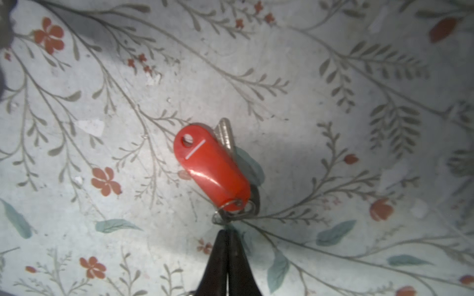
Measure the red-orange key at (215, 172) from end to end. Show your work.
Actual size ≈ 5.0 cm
Edge pixels: (180, 130), (244, 206)
Size in the image = √((244 - 180)² + (206 - 130)²) = 99 px
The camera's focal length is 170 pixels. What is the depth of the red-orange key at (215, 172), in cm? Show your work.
Distance = focal length · actual size / size in the image = 170 · 5.0 / 99 = 8.6 cm
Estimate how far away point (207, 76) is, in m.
0.081
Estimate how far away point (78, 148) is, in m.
0.095
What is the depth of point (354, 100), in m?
0.078
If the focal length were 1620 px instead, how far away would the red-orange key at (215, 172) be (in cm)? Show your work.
Distance = focal length · actual size / size in the image = 1620 · 5.0 / 99 = 81.8 cm
